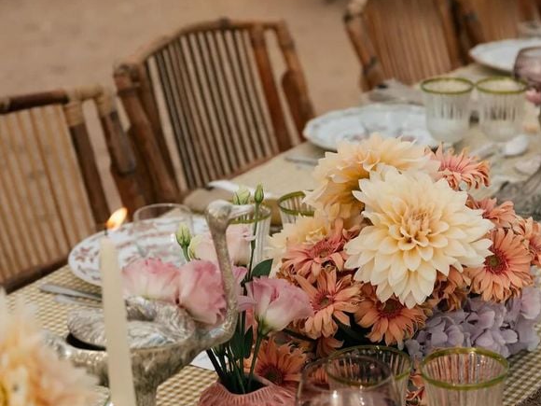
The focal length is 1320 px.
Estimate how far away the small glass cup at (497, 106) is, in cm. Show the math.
Opposite edges: (500, 76), (500, 144)
Actual size ~ 9.8 cm
Apparent size = 144 - 76 = 68 px
Distance from the camera = focal length * actual size / apparent size = 1320 * 9.8 / 68 = 190.2 cm
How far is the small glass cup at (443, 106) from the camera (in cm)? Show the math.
Opposite edges: (446, 75), (446, 146)
Actual size ~ 10.4 cm
Apparent size = 146 - 75 = 71 px
Distance from the camera = focal length * actual size / apparent size = 1320 * 10.4 / 71 = 193.4 cm
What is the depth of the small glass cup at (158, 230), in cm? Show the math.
Opposite edges: (131, 232), (192, 232)
Actual size ~ 8.0 cm
Apparent size = 192 - 131 = 61 px
Distance from the camera = focal length * actual size / apparent size = 1320 * 8.0 / 61 = 173.1 cm
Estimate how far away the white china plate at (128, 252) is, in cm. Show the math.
Opposite edges: (68, 267), (192, 229)
Actual size ~ 16.8 cm
Apparent size = sqrt((192 - 68)**2 + (267 - 229)**2) = 130 px
Distance from the camera = focal length * actual size / apparent size = 1320 * 16.8 / 130 = 170.6 cm
